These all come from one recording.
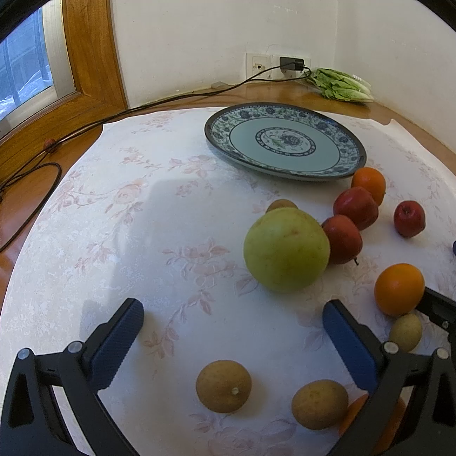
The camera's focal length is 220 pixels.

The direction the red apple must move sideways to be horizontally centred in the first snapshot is left.
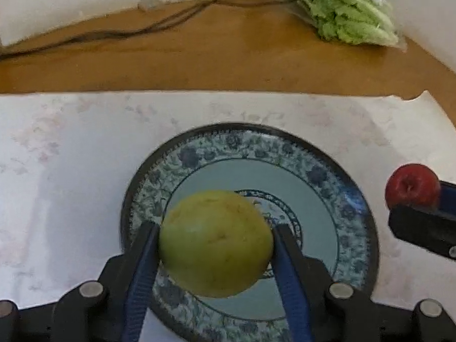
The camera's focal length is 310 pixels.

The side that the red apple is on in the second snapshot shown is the right.
